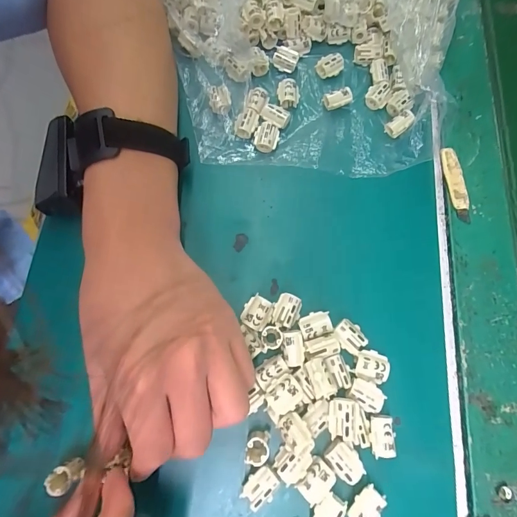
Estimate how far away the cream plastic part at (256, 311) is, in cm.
25.7
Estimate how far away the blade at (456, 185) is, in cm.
29.2
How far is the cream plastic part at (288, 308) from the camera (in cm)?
25.9
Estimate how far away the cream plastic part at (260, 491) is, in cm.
22.5
